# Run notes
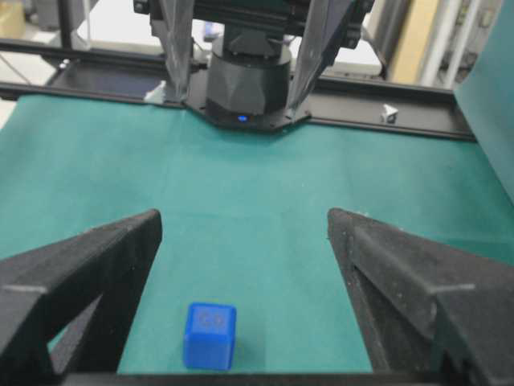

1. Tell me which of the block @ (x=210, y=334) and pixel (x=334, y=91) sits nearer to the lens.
the block @ (x=210, y=334)
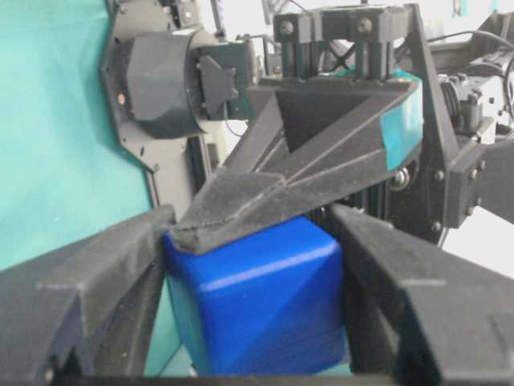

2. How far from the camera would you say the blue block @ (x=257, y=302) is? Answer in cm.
12.3 centimeters
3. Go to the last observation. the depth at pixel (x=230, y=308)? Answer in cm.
12.0 centimeters
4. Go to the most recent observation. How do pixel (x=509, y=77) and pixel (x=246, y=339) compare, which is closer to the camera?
pixel (x=246, y=339)
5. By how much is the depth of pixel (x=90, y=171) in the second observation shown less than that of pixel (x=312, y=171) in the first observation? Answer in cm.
13.5 centimeters
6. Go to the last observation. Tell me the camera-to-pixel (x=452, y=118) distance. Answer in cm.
23.5 centimeters
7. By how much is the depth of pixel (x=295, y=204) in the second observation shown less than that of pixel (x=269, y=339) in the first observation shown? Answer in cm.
29.3 centimeters
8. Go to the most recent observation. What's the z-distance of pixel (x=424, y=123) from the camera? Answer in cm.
19.3 centimeters
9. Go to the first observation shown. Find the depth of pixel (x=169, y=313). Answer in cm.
43.7 centimeters
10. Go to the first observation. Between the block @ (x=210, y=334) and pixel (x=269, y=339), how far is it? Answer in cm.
7.1 centimeters
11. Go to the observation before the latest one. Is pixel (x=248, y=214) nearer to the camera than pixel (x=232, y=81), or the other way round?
pixel (x=248, y=214)
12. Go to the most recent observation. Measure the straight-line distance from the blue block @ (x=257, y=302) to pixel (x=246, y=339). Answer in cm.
1.0 centimeters
